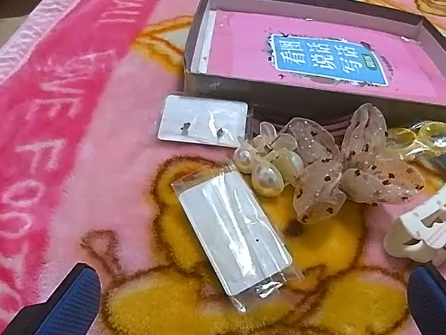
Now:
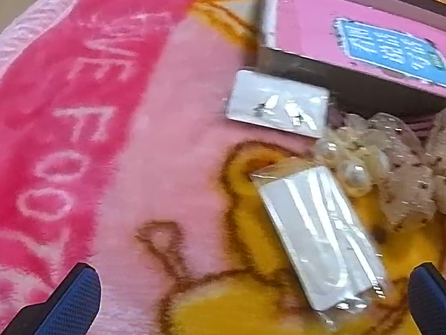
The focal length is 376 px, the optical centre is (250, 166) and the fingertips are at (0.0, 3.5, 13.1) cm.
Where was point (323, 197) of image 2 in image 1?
[234, 198]
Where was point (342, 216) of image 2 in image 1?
[251, 213]
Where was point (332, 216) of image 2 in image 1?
[242, 214]
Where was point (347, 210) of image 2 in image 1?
[256, 207]
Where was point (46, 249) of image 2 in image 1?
[11, 260]
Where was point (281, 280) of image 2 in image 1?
[200, 272]
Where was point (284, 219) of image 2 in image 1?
[198, 220]
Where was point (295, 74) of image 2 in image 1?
[217, 93]
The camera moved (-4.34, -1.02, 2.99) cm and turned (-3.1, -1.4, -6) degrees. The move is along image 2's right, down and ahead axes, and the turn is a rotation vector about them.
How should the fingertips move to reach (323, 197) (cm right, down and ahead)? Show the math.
Same point in image 1: (234, 198)
Lens distortion: small
Corrected for the turn = (234, 198) rotated by (3.1, 1.4, 6) degrees = (241, 176)
Disparity in x = 241 − 323 = -82 px
Pixels from centre = 241 − 250 = -9 px
Depth = (focal length × move right − pixels from centre × move ahead) / disparity = (376 × (-4.34) − (-9) × 2.99) / (-82) = (-1631.84 − (-26.91)) / (-82) = -1604.93 / (-82) = 19.6 cm
Right of the camera = (x − centre x) × depth / focal length = (323 − 250) × 19.6 / 376 = 3.8 cm
Down from the camera = (y − centre y) × depth / focal length = (197 − 166) × 19.6 / 376 = 1.6 cm
From the fingertips = (right, down, depth) − fingertips = (3.8, 1.6, 19.6) − (0.0, 3.5, 13.1) = (3.8, -1.9, 6.5) cm
Would the fingertips close on that exact spot? no
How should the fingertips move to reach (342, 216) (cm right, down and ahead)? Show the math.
Same point in image 1: (251, 213)
Lens distortion: small
Corrected for the turn = (251, 213) rotated by (3.1, 1.4, 6) degrees = (256, 193)
Disparity in x = 256 − 342 = -86 px
Pixels from centre = 256 − 250 = 6 px
Depth = (focal length × move right − pixels from centre × move ahead) / disparity = (376 × (-4.34) − 6 × 2.99) / (-86) = (-1631.84 − 17.94) / (-86) = -1649.78 / (-86) = 19.2 cm
Right of the camera = (x − centre x) × depth / focal length = (342 − 250) × 19.2 / 376 = 4.7 cm
Down from the camera = (y − centre y) × depth / focal length = (216 − 166) × 19.2 / 376 = 2.6 cm
From the fingertips = (right, down, depth) − fingertips = (4.7, 2.6, 19.2) − (0.0, 3.5, 13.1) = (4.7, -0.9, 6.1) cm
Would the fingertips close on that exact spot? no
